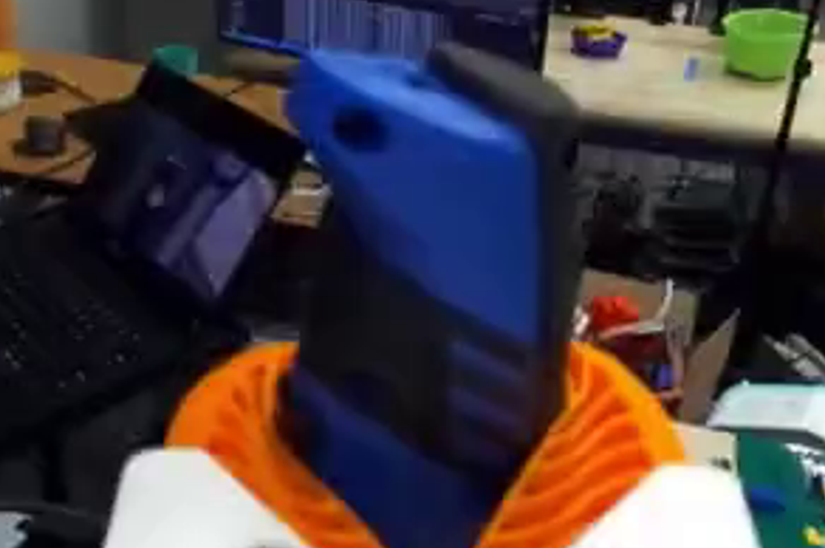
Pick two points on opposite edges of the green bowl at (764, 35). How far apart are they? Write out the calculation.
Real size ~ 18.0 cm
Opposite edges: (727, 45), (798, 45)
Size in pixels = 798 - 727 = 71 px
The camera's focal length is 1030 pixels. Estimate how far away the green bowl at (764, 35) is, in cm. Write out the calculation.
Distance = focal length * real size / size in pixels = 1030 * 18.0 / 71 = 261.1 cm
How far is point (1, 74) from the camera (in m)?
1.928
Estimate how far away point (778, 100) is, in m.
2.611
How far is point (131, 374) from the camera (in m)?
0.935
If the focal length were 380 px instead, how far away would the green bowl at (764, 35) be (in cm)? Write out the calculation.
Distance = focal length * real size / size in pixels = 380 * 18.0 / 71 = 96.3 cm
